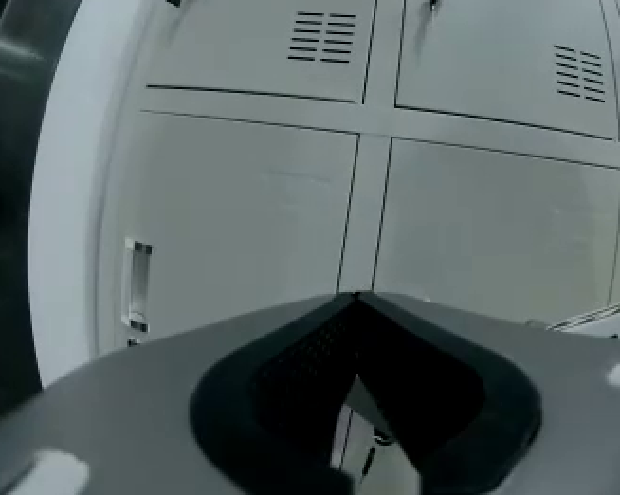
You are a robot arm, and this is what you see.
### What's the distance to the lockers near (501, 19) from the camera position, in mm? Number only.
192

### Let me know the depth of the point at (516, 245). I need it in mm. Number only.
232

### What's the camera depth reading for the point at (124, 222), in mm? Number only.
311

